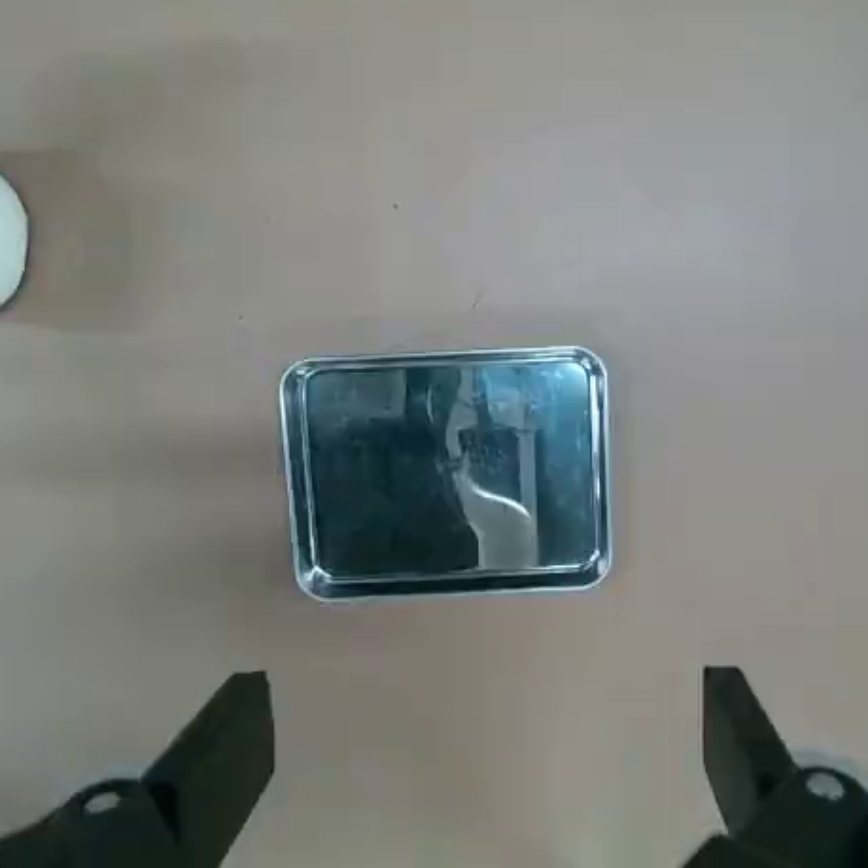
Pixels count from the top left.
the tray distance from viewpoint: 61.4 cm
the tray breadth: 27.1 cm
